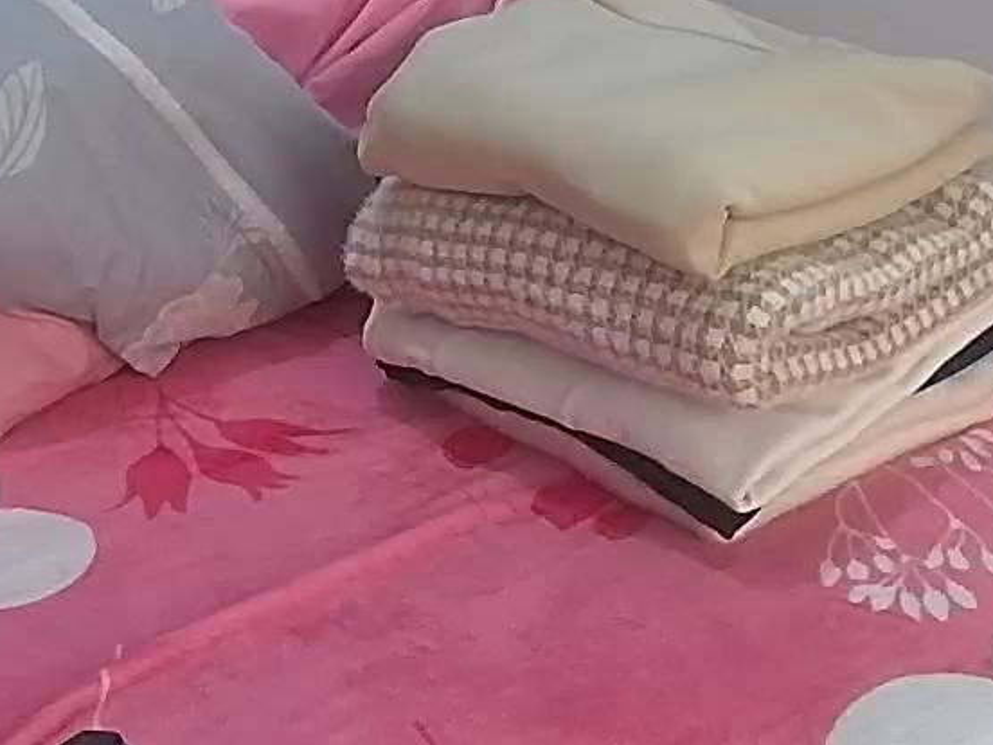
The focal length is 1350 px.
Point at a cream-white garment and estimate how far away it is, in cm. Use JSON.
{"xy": [743, 452], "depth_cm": 57.5}
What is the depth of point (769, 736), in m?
0.487
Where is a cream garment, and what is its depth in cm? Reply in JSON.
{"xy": [682, 128], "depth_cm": 55.4}
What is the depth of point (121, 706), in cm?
50.4
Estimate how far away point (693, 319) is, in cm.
54.8
